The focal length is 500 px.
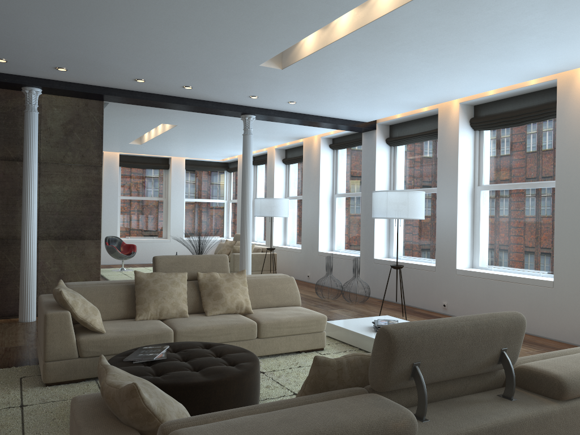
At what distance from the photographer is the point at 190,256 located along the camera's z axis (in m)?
5.12

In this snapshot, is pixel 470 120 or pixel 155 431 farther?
pixel 470 120

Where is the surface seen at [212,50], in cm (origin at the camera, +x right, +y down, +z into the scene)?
(-78, -166, 500)

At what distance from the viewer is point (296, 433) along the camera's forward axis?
59.6 inches

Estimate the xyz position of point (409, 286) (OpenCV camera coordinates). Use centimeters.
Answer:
(187, 109, 786)

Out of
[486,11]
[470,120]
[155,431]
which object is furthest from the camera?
[470,120]

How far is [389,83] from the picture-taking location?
609 centimetres

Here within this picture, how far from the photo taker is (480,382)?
2221mm

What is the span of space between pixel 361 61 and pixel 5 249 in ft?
16.1

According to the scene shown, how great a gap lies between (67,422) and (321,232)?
7416 mm

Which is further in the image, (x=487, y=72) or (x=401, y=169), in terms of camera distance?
(x=401, y=169)

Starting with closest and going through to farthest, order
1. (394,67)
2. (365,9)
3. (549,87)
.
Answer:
(365,9)
(394,67)
(549,87)

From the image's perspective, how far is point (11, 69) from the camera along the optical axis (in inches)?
228

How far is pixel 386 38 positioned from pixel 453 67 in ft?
3.93

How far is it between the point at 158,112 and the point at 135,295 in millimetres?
4202

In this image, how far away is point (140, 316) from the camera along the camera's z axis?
14.8 ft

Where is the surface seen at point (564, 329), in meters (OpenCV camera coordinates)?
(3.08, 1.26, 5.64)

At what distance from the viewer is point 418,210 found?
21.3 ft

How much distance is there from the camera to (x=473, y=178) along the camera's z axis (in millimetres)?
7186

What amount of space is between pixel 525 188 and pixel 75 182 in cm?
593

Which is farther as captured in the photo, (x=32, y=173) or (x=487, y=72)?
(x=32, y=173)

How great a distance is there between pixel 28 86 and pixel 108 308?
3318 millimetres

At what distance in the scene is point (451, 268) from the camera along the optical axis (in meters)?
7.11
